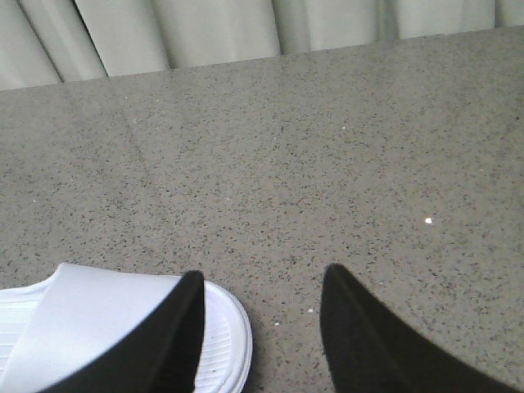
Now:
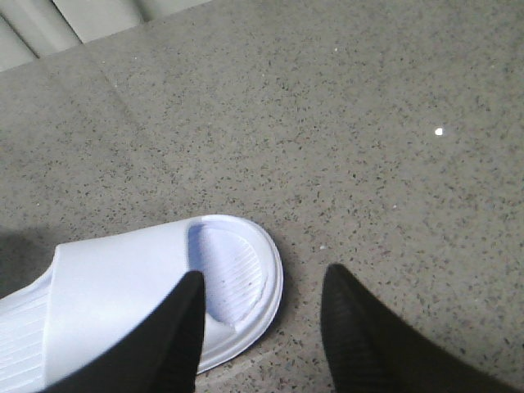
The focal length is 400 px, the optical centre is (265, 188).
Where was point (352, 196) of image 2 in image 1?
hidden
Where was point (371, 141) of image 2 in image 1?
[366, 217]
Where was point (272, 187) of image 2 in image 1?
[270, 244]
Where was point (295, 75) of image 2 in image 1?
[304, 144]
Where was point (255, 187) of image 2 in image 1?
[254, 242]
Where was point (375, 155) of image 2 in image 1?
[369, 231]
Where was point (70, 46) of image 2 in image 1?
[96, 77]
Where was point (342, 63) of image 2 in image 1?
[348, 141]
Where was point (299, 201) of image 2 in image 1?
[293, 262]
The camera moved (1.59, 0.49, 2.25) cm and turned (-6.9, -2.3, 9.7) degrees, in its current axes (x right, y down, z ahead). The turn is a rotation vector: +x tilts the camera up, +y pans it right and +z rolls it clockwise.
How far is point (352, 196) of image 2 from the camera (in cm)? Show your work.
Same point in image 1: hidden, so can't triangulate
Depth by eye ≈ 27.2 cm
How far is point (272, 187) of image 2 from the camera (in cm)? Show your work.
Same point in image 1: (270, 244)
Lens distortion: small
Without the rotation = (270, 244) rotated by (6.9, 2.3, -9.7) degrees = (291, 193)
Disparity in x = 291 − 272 = 19 px
Pixels from centre = 291 − 265 = 26 px
Depth = (focal length × move right − pixels from centre × move ahead) ÷ disparity = (400 × 1.59 − 26 × 2.25) ÷ 19 = (636 − 58.5) ÷ 19 = 577.5 ÷ 19 = 30.4 cm
